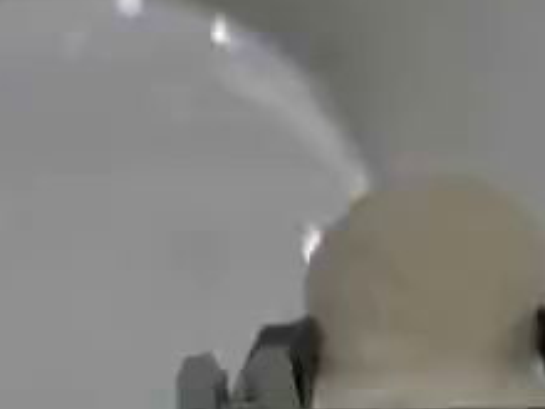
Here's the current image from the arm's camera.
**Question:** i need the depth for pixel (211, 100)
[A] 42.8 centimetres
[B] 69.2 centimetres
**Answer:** [A]

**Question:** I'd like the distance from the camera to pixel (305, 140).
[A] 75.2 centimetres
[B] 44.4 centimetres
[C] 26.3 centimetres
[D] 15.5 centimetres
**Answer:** [B]

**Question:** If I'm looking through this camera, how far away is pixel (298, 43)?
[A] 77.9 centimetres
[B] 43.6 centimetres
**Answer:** [B]

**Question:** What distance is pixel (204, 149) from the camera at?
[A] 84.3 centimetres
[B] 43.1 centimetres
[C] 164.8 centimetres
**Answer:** [B]

